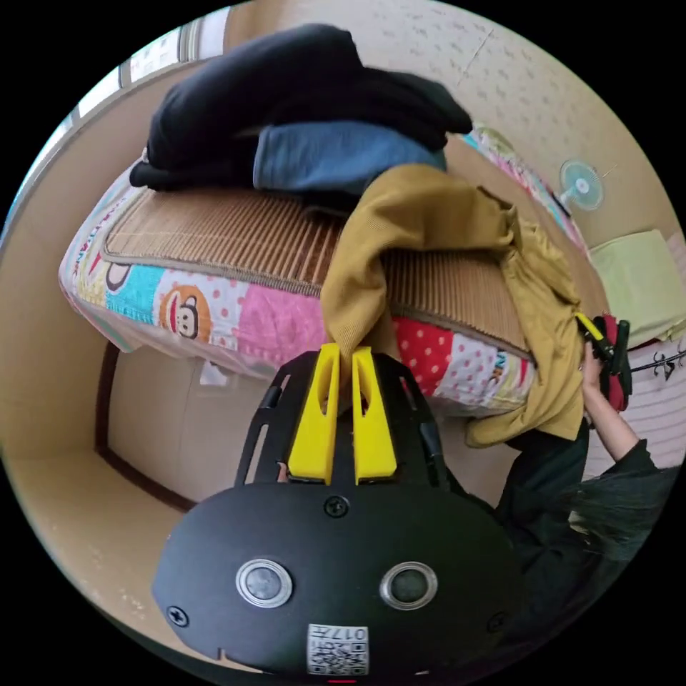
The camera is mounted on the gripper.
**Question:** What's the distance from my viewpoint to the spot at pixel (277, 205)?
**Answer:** Maybe 0.269 meters.

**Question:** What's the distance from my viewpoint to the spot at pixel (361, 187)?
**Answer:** Maybe 0.203 meters.

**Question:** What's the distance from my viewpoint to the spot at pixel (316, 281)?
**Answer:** Maybe 0.242 meters.

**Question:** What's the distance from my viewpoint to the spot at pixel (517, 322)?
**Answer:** Maybe 0.299 meters.

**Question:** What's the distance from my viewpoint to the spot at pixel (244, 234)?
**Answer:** Maybe 0.244 meters.

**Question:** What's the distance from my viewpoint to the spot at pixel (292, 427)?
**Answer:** Maybe 0.074 meters.

